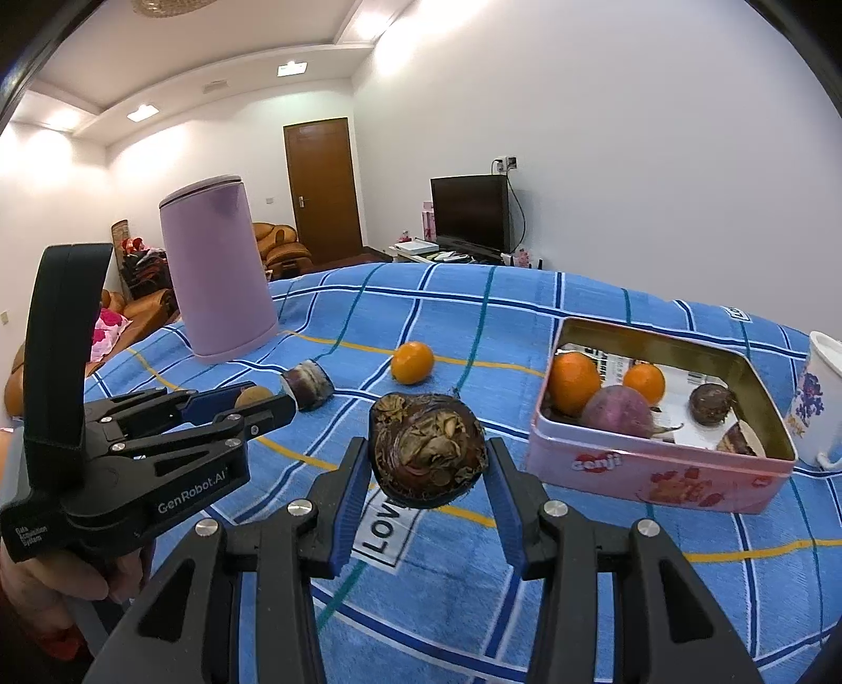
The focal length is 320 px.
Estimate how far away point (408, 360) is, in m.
0.277
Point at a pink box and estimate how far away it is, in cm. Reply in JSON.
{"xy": [650, 471], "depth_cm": 14.5}
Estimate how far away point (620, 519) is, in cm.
15.0
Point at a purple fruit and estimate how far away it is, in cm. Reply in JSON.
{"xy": [618, 409], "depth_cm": 16.6}
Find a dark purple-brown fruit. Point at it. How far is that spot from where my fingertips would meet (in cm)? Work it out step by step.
Where the fingertips would meet: pixel (428, 452), depth ≈ 12.9 cm
Dark purple-brown fruit: pixel (428, 454), depth ≈ 10.3 cm
Forward = object depth − fingertip depth = 10.3 − 12.9 = -2.6 cm
Right of the fingertips ≈ 0.0 cm
Down from the fingertips ≈ -0.7 cm
Distance = √(forward² + right² + down²) = √((-2.6)² + 0.0² + (-0.7)²) = 2.7 cm
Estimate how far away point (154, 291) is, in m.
2.500
